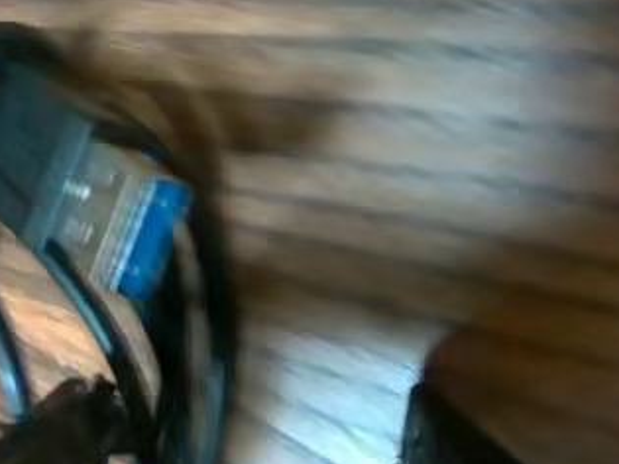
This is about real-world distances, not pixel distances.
The spot at 63,46 lies at a distance from the spot at 207,183 of about 3.6 cm.
Depth-wise, of the spot at 234,461 and the spot at 256,58, the nearer is the spot at 256,58.
A string stretched from the spot at 531,262 to the spot at 256,58 would measure 4.9 cm.
